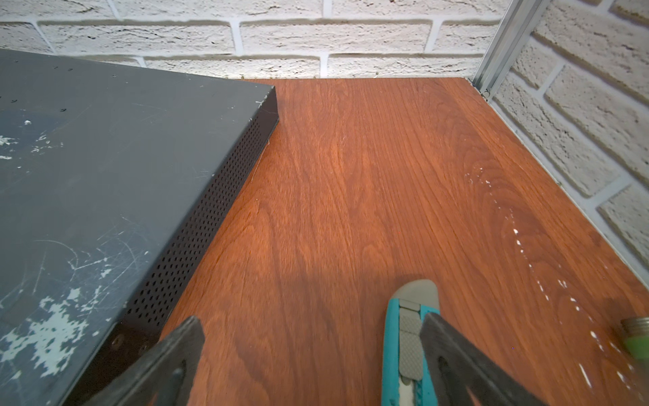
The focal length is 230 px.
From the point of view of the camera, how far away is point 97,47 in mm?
390

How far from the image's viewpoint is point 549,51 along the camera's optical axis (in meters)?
0.319

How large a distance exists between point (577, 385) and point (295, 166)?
0.263 meters

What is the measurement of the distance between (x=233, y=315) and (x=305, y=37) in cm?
40.2

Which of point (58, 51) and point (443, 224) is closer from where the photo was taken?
point (443, 224)

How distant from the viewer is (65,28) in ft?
1.214

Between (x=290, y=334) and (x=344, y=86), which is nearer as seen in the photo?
(x=290, y=334)

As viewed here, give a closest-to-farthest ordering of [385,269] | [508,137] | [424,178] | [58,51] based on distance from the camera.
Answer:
[385,269] → [424,178] → [508,137] → [58,51]

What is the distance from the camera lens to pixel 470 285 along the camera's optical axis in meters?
0.176

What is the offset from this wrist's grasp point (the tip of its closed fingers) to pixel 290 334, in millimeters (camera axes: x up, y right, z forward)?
(-33, -18, 59)

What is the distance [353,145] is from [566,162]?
28.4cm

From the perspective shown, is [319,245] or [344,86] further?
[344,86]

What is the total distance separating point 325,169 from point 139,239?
6.87 inches

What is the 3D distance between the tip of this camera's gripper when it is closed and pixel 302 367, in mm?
67

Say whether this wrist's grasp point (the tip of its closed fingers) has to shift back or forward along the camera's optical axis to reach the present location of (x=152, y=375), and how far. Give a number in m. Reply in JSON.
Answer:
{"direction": "back", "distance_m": 0.039}

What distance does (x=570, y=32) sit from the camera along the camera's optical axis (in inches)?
11.36

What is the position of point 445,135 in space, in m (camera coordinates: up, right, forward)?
(0.079, 0.166, 0.296)

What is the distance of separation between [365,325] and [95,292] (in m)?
0.162

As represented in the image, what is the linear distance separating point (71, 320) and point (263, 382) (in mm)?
106

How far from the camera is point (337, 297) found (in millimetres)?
168

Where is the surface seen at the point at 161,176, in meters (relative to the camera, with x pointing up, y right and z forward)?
(0.018, -0.123, 0.179)

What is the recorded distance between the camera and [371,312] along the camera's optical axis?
0.163m

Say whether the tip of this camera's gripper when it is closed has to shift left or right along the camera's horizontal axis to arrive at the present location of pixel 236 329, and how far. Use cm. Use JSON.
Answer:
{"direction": "left", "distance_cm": 5.6}

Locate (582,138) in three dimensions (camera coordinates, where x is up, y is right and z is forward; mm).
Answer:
(72, 329, 281)

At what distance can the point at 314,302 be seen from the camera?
0.545 feet

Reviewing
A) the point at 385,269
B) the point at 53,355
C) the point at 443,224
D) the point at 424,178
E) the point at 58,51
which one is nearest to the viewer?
the point at 53,355

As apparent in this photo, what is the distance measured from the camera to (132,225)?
0.494ft
